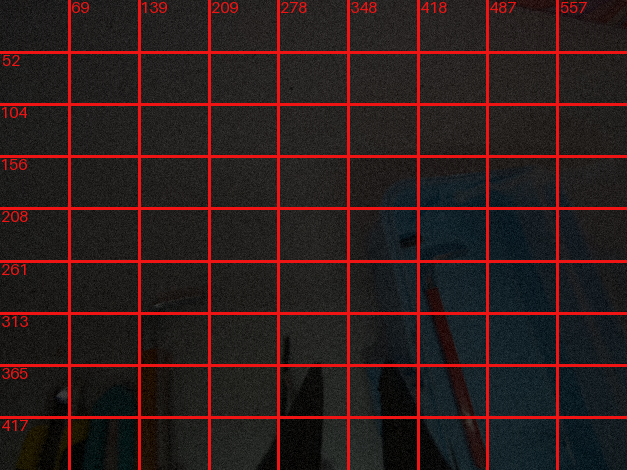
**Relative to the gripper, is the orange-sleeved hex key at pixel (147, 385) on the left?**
Yep

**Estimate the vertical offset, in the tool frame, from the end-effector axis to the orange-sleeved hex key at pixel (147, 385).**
7.8cm down.

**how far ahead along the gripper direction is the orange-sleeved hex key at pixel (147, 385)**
It's 5.3cm.

